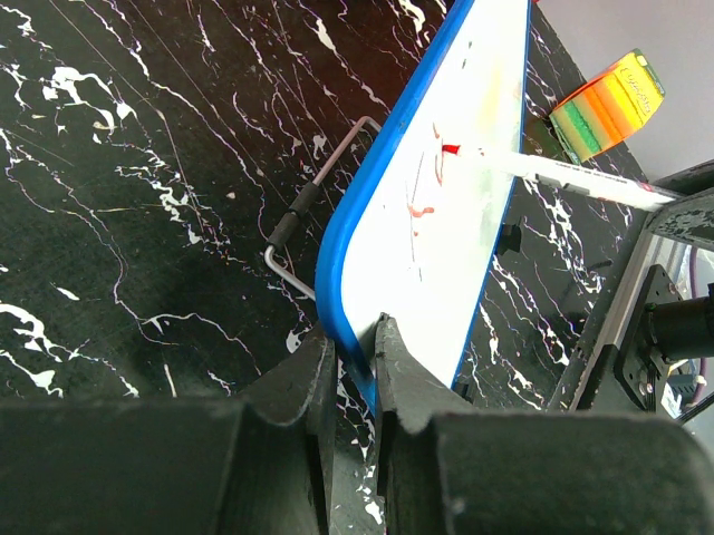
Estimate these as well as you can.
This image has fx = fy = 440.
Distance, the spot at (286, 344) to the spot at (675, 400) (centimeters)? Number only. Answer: 47.3
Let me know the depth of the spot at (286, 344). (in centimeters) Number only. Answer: 25.7
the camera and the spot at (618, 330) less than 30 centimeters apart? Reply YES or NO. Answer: NO
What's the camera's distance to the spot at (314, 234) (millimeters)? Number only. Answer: 288
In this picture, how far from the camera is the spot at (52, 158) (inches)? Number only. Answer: 8.5
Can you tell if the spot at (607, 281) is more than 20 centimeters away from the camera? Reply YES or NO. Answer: YES
